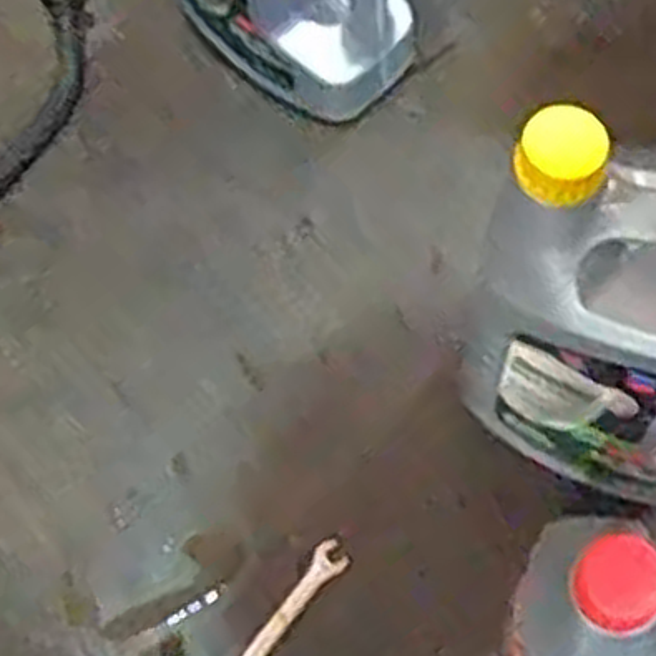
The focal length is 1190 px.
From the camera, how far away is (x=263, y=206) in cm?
92.1

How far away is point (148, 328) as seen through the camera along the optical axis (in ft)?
2.938

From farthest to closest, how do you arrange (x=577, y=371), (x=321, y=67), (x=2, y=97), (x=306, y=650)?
(x=2, y=97) → (x=321, y=67) → (x=306, y=650) → (x=577, y=371)

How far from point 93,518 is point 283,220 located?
26.2cm

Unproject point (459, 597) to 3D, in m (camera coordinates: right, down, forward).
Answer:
(0.087, 0.178, 0.796)

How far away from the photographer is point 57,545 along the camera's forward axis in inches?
32.26

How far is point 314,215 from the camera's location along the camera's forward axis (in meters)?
0.913

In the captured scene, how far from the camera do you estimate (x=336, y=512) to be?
0.822 m

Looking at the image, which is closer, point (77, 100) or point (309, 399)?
point (309, 399)

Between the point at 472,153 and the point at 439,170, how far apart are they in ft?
0.093

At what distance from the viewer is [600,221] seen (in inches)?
23.69

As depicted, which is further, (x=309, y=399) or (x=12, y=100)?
(x=12, y=100)

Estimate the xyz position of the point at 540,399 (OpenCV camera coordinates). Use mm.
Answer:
(129, 43, 719)

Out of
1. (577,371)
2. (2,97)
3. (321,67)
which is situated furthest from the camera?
(2,97)

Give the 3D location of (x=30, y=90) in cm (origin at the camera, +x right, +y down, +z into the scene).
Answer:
(-25.9, -20.7, 104.6)

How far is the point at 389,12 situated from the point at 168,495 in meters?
0.382

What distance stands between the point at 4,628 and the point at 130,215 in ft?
1.030

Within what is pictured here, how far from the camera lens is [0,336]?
87.6 centimetres

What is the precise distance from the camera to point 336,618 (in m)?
0.796

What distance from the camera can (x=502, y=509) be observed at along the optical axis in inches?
31.92

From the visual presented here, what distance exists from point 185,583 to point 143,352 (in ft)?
0.578

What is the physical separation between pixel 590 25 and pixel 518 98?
92mm

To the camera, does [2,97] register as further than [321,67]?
Yes
